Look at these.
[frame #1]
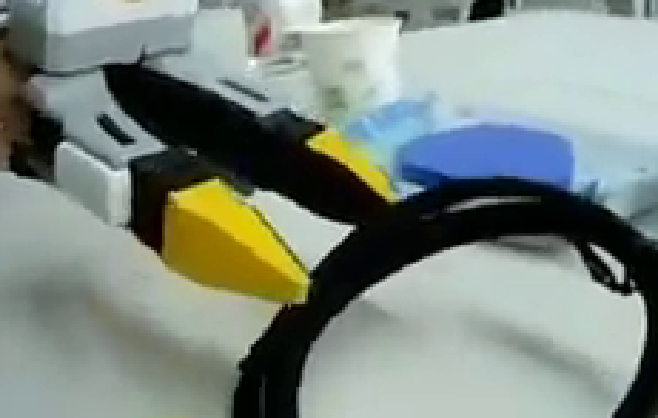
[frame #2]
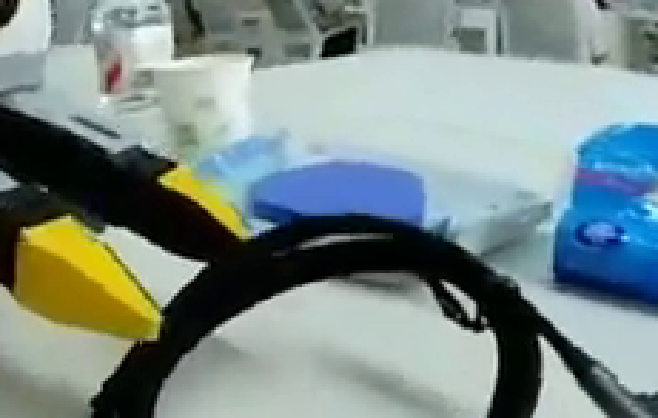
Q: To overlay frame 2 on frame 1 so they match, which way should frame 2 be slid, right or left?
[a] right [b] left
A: a
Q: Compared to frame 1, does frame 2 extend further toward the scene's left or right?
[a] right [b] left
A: a
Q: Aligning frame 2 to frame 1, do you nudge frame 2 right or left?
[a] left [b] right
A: b
